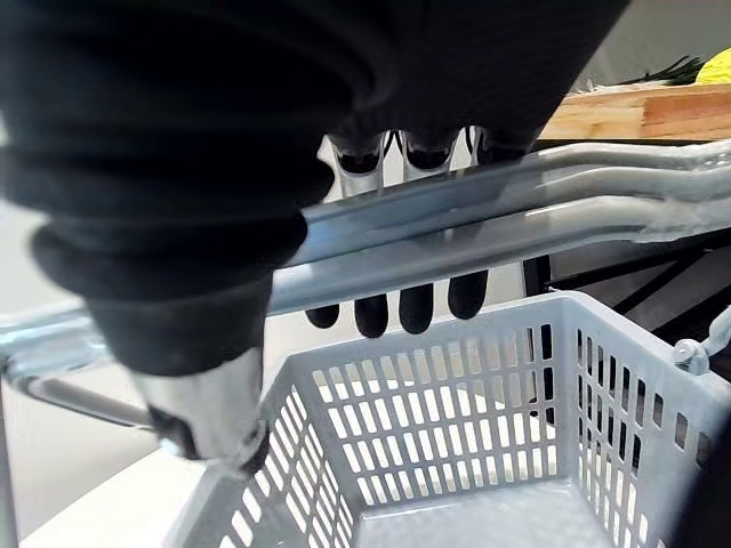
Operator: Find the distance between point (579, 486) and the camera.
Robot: 29.8 cm
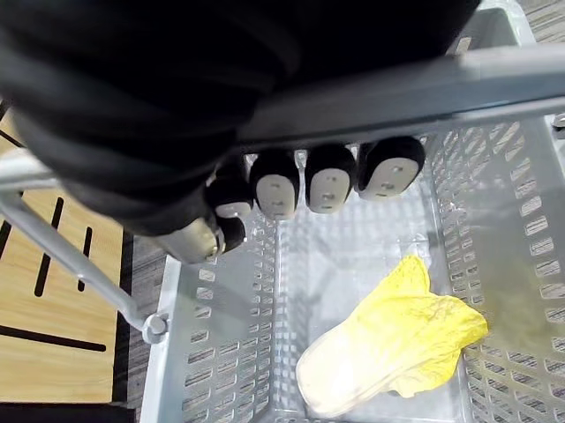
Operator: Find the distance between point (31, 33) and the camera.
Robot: 3.7 cm
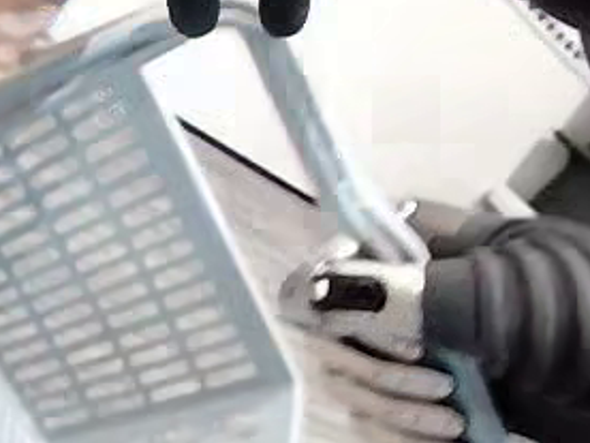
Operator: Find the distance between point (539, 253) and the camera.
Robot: 18.4 cm
